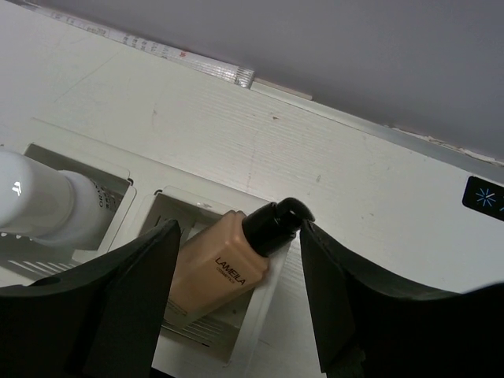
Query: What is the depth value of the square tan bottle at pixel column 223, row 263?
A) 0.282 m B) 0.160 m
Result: B
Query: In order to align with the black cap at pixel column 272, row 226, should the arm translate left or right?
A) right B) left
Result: A
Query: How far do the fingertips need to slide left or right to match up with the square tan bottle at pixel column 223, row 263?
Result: Left by 0.009 m.
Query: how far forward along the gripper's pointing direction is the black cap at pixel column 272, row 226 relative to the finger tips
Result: 0.005 m.
